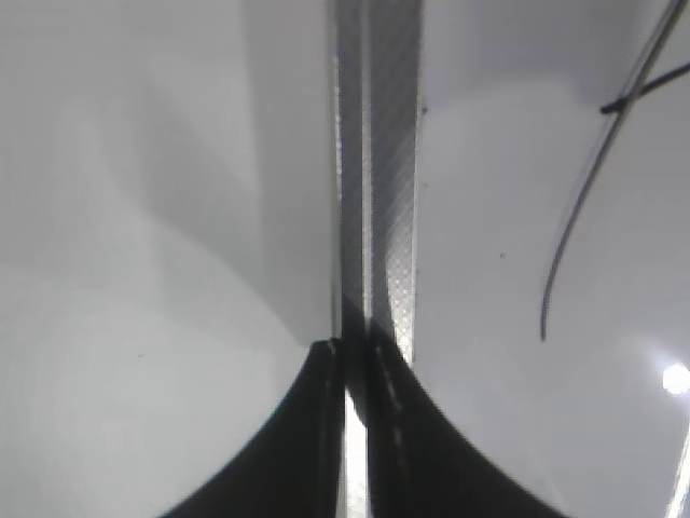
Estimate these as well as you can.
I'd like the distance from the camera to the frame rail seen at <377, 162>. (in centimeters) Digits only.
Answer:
10.3
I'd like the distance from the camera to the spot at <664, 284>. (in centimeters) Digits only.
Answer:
12.6
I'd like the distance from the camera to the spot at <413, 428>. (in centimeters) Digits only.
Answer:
8.2
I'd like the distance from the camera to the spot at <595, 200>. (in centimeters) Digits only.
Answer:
11.6
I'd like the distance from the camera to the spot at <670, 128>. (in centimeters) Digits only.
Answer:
11.2
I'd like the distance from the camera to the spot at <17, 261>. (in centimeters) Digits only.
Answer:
12.7
